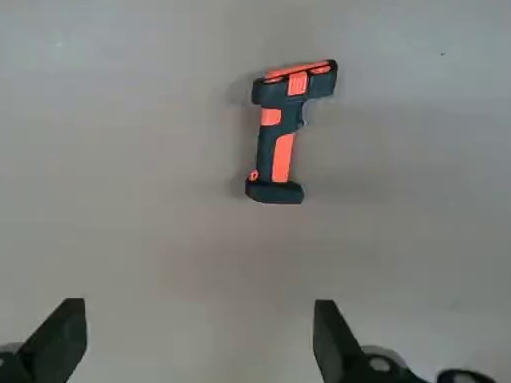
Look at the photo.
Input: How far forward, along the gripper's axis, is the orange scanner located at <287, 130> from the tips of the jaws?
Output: 0.347 m
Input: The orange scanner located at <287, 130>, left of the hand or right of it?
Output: right
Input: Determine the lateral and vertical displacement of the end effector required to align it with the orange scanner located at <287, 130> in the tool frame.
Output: 0.084 m right, then 0.069 m up
